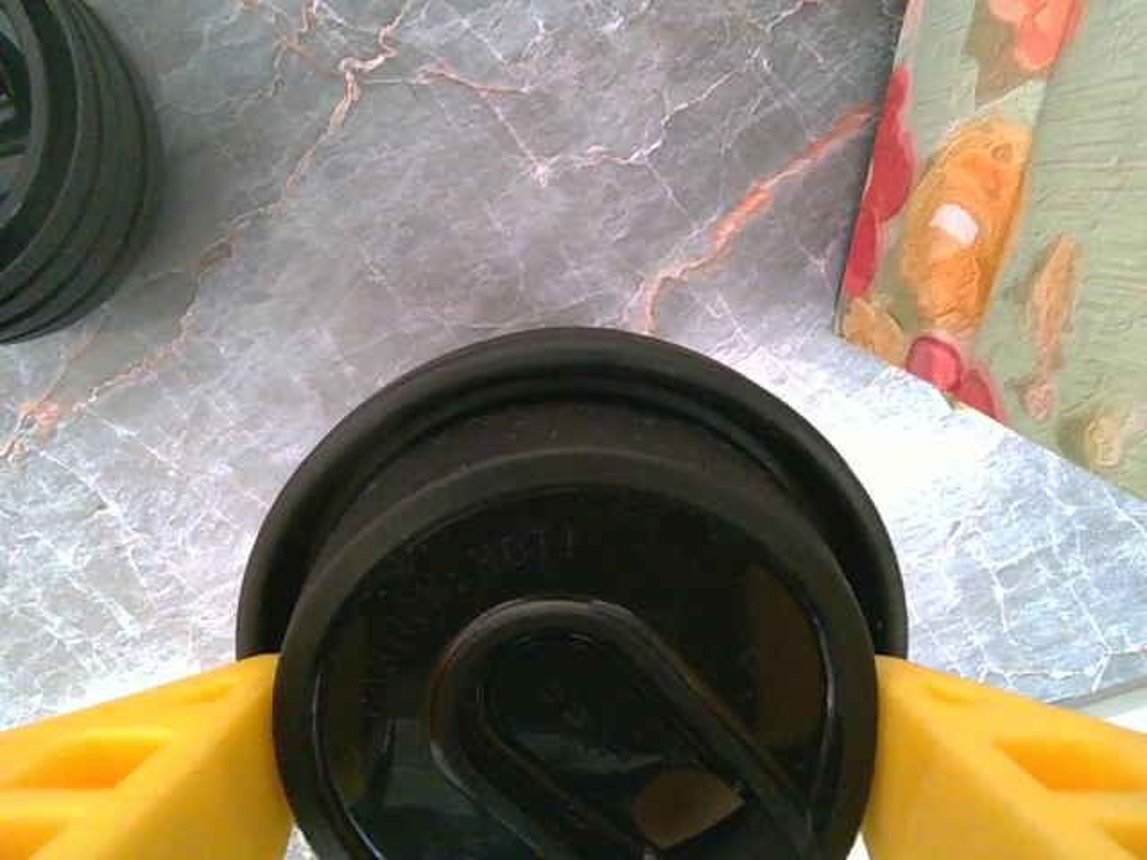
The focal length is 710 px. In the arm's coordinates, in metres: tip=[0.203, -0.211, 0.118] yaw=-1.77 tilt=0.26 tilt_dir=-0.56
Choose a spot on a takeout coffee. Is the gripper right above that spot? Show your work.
Takeout coffee: pixel (574, 610)
Going straight down, the gripper lands at: (573, 692)
Gap right in the picture ≈ 0.000 m
Gap up in the picture ≈ 0.017 m
Picture right, in the arm's axes = (cos(yaw), sin(yaw)) = (cos(-1.77), sin(-1.77)) = (-0.198, -0.980)
Picture up, in the arm's axes = (-sin(yaw), cos(yaw)) = (0.980, -0.198)
Move = gap right * picture right + gap up * picture up = 0.000 * (-0.198, -0.980) + 0.017 * (0.980, -0.198) = (0.017, -0.003) m
New position = tip + move = (0.203, -0.211) + (0.017, -0.003) = (0.220, -0.214) m
Distance to move = sqrt(0.017^2 + (-0.003)^2) = 0.017 m
Lined up (within 0.02 m)? 0.017 < 0.02, so yes
